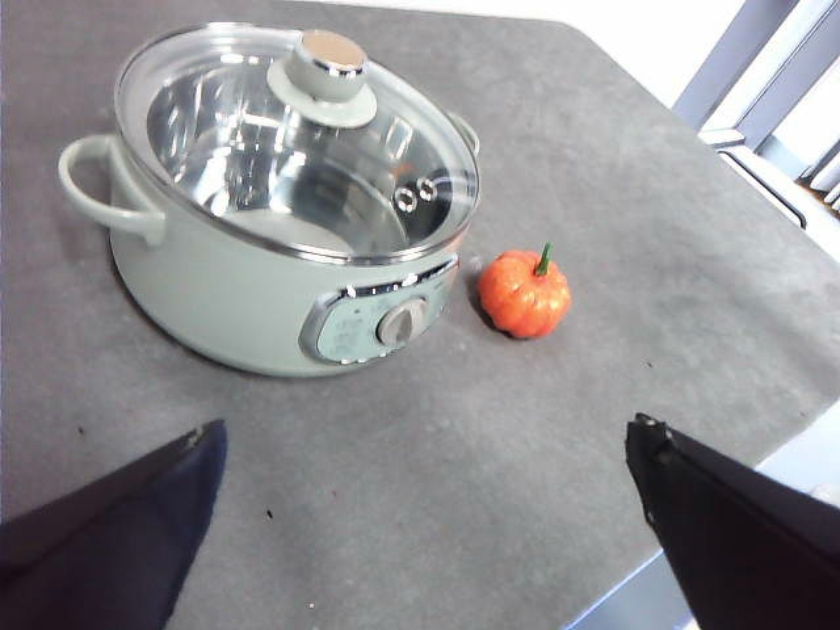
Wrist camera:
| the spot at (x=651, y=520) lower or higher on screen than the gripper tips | Lower |
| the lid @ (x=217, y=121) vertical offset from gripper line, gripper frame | Up by 5.2 cm |
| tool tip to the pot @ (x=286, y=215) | 43.5 cm |
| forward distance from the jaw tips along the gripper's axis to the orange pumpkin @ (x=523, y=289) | 38.3 cm |
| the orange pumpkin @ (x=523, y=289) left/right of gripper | Right |
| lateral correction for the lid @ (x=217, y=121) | Left by 15.7 cm |
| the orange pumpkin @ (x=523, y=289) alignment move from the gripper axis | Right by 8.2 cm / down by 9.0 cm |
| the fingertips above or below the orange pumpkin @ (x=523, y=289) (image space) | Below |
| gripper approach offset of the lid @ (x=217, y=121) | 35.0 cm |
